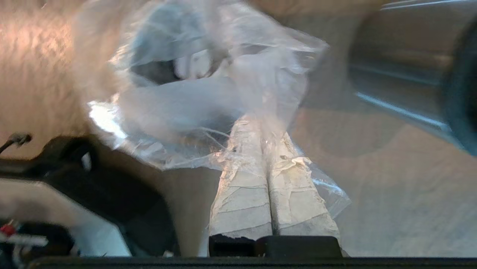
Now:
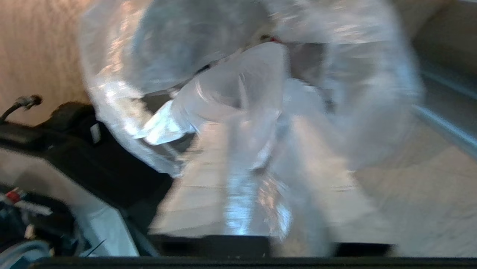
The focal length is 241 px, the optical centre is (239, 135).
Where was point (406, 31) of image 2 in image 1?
[345, 39]
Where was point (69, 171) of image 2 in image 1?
[68, 191]
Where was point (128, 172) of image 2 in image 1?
[122, 191]
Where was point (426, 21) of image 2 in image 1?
[358, 29]
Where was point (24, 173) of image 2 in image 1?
[22, 201]
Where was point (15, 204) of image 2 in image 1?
[10, 238]
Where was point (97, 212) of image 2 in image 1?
[96, 230]
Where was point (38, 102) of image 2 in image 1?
[29, 139]
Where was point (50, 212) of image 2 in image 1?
[46, 242]
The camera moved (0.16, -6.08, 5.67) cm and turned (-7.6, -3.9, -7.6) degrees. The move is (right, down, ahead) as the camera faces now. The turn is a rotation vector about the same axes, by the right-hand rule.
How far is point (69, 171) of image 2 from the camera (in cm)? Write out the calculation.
Match in image 1: (68, 191)
Lens distortion: small
With the camera's turn undone = (68, 191) rotated by (7.6, 3.9, 7.6) degrees = (90, 136)
Shift in y = 136 − 171 = -35 px
Pixels from centre = 136 − 135 = 1 px
Depth = (focal length × move down − pixels from centre × move ahead) ÷ shift = (241 × (-6.08) − 1 × 5.67) ÷ (-35) = (-1465.28 − 5.67) ÷ (-35) = -1470.95 ÷ (-35) = 42.0 cm
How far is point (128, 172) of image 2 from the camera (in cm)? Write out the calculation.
Match in image 1: (122, 191)
Lens distortion: small
With the camera's turn undone = (122, 191) rotated by (7.6, 3.9, 7.6) degrees = (139, 143)
Shift in y = 143 − 172 = -29 px
Pixels from centre = 143 − 135 = 8 px
Depth = (focal length × move down − pixels from centre × move ahead) ÷ shift = (241 × (-6.08) − 8 × 5.67) ÷ (-29) = (-1465.28 − 45.36) ÷ (-29) = -1510.64 ÷ (-29) = 52.1 cm
